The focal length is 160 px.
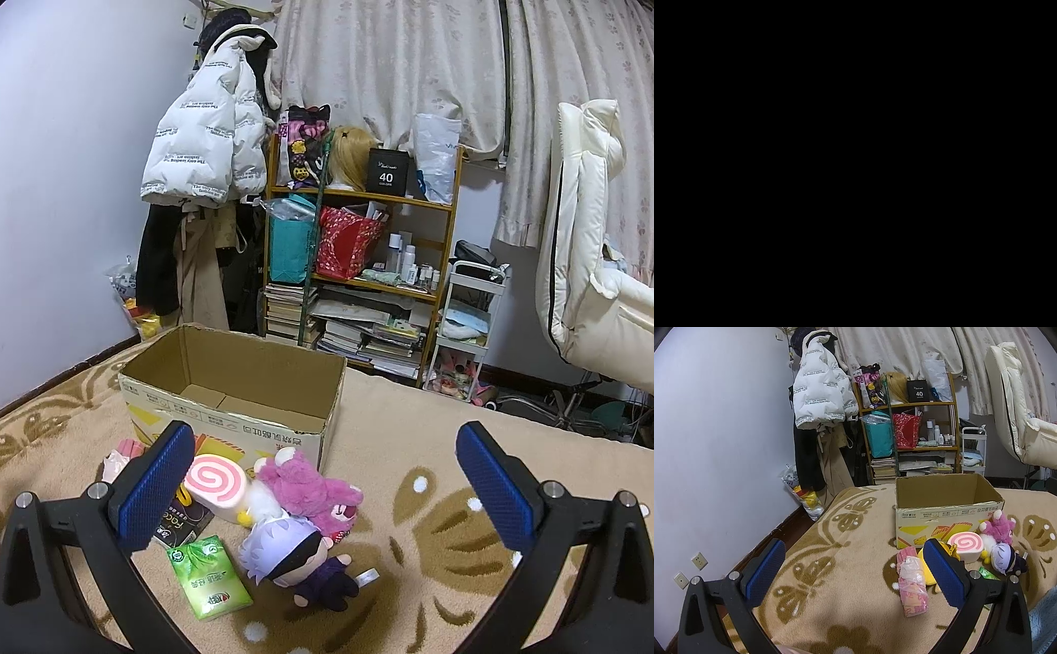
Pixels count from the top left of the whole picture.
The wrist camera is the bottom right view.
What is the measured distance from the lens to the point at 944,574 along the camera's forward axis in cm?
7.2

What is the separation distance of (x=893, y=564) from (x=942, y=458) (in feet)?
3.53

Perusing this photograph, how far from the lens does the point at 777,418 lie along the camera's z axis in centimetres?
110.8

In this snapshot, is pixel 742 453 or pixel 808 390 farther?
pixel 742 453

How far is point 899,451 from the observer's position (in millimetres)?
1170

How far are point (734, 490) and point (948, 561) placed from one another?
113.0cm

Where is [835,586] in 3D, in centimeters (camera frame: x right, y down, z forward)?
(-3.9, 19.3, 28.6)

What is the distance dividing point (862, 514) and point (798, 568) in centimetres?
24.7

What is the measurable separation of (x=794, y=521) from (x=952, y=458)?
4.495 feet

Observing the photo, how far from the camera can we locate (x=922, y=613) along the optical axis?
0.20m

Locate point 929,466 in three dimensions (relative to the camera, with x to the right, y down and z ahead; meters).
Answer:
(0.551, -0.177, 1.123)

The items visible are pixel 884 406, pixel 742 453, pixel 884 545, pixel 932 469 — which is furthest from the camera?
pixel 932 469

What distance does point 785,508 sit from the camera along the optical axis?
123.7 cm

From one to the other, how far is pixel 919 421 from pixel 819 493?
35.58 inches

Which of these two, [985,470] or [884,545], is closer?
[884,545]

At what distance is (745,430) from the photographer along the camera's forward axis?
0.88 meters

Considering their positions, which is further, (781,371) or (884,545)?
(781,371)

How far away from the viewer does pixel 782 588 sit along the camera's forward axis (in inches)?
11.55

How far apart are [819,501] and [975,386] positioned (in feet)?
5.04

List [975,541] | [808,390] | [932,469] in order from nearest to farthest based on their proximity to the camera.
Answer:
[975,541]
[808,390]
[932,469]

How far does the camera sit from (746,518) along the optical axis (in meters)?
0.92

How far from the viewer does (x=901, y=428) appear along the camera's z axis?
1045 millimetres

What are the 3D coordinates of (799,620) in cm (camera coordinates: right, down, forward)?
(-10.2, 23.9, 21.6)
